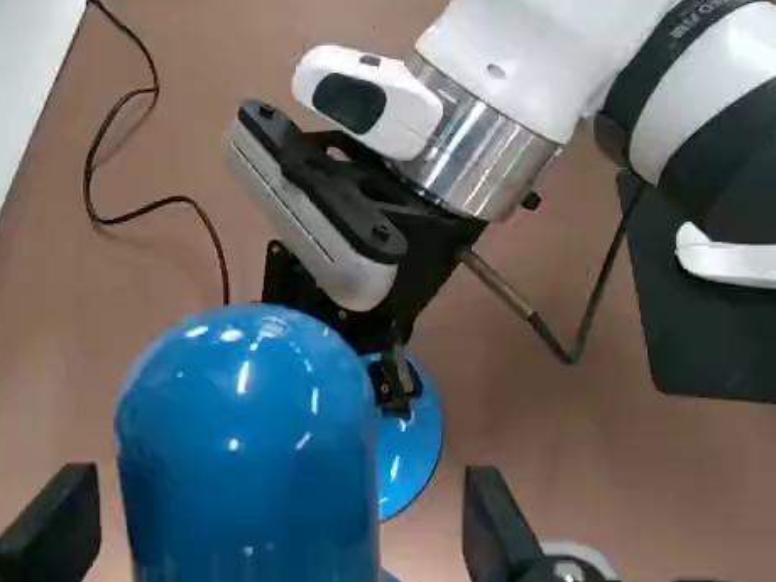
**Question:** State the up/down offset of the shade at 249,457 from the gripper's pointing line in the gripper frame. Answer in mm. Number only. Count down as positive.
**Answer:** -19

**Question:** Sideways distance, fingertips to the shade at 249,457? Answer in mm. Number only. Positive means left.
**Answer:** 4

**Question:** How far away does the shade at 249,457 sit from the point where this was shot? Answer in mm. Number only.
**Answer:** 123

